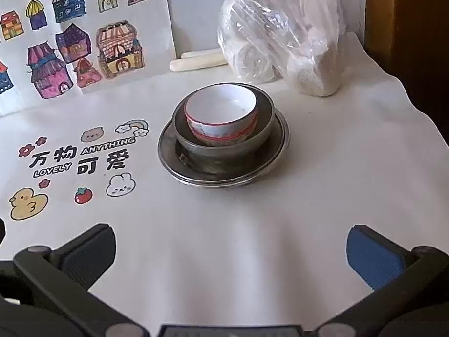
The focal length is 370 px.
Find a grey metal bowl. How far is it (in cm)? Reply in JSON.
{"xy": [230, 154], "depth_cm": 41.9}
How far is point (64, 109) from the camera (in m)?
0.627
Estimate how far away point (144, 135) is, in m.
0.543
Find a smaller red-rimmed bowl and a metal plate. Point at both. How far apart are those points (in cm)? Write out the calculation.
Smaller red-rimmed bowl: at (220, 112), depth ≈ 44.6 cm
Metal plate: at (173, 156), depth ≈ 45.9 cm
Gap in the image plane ≈ 8.1 cm
Depth gap = 45.9 − 44.6 = 1.3 cm
Total distance = √(gap in the image plane² + depth gap²) = √(8.1² + 1.3²) = 8.2 cm
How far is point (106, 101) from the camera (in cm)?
62.7
